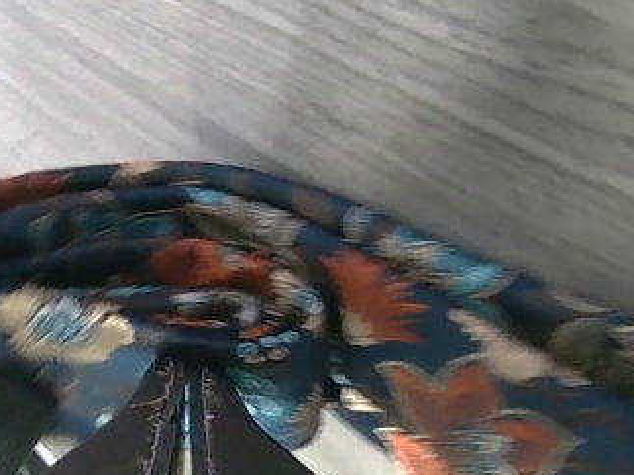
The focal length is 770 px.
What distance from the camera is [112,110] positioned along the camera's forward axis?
0.188 m

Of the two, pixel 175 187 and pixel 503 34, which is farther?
pixel 175 187

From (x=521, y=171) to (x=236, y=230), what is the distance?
2.08 inches

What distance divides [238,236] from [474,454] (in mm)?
56

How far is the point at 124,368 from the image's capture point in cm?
13.1

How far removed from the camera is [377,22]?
12.2 centimetres

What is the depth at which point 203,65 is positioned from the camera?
15.6 cm

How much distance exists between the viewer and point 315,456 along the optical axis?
0.610ft

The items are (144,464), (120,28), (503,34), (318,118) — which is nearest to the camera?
(144,464)

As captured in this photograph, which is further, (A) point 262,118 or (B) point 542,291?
(A) point 262,118

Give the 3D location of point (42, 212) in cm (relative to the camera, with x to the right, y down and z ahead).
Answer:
(-5.3, -0.5, 14.2)

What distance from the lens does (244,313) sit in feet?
0.428

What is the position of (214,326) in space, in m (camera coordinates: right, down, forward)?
(-0.017, 0.015, 0.129)

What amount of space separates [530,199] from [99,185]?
82 millimetres

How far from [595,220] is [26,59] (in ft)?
0.541

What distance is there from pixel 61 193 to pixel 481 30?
8.5 centimetres

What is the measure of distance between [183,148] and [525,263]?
8.4 centimetres

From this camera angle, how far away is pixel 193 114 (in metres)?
0.165

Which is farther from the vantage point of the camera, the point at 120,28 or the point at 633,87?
the point at 120,28

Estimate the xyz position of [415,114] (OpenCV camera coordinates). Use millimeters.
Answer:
(15, -19, 124)

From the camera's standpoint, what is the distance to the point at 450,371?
12.1 centimetres

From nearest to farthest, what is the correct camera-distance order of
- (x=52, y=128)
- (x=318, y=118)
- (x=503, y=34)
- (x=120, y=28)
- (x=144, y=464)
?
(x=144, y=464) < (x=503, y=34) < (x=318, y=118) < (x=120, y=28) < (x=52, y=128)

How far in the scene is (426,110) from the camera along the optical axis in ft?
0.400
